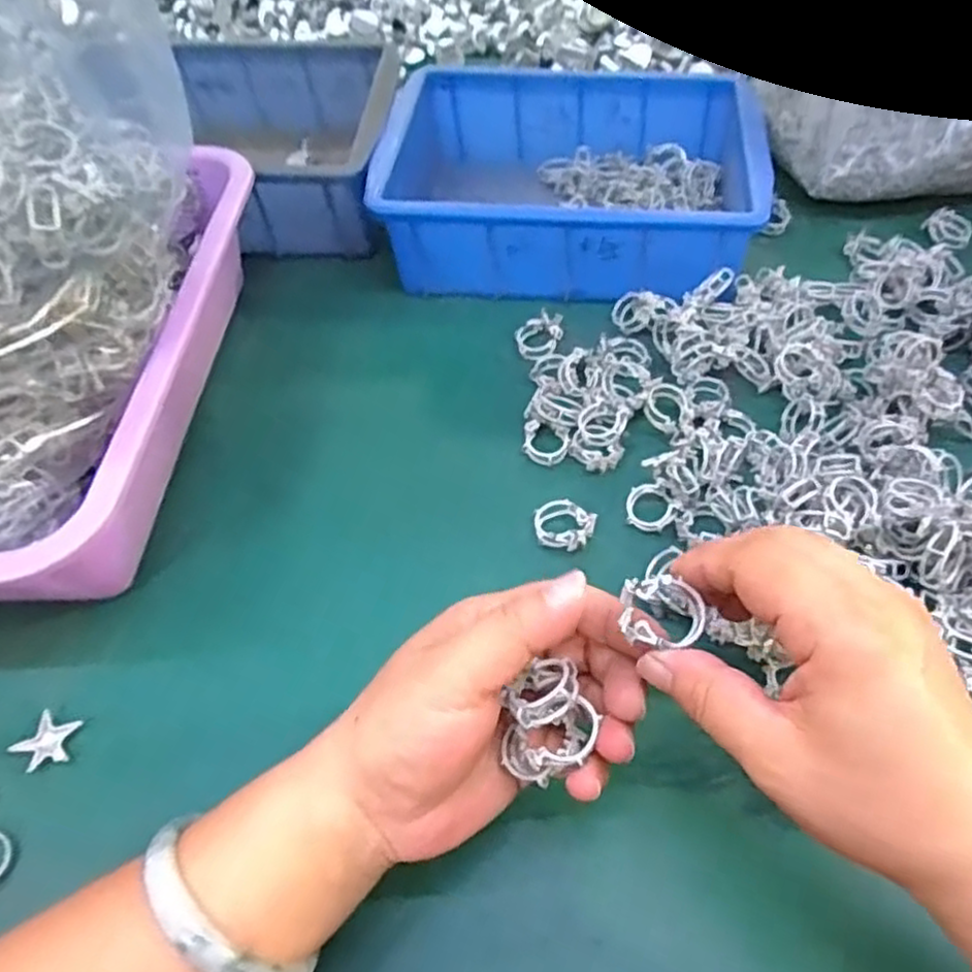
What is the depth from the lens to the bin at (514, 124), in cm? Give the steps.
Edge pixels: (364, 184), (774, 197)
True size across the line of sight ≈ 28.9 cm
Size in pixels = √((774 - 364)² + (197 - 184)²) = 410 px
Focal length ≈ 730 px
Distance = focal length × true size / size in pixels = 730 × 28.9 / 410 = 51.5 cm
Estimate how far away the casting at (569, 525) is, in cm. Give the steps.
Edge pixels: (532, 524), (596, 524)
True size across the line of sight ≈ 3.3 cm
Size in pixels = 596 - 532 = 64 px
Distance = focal length × true size / size in pixels = 730 × 3.3 / 64 = 37.6 cm
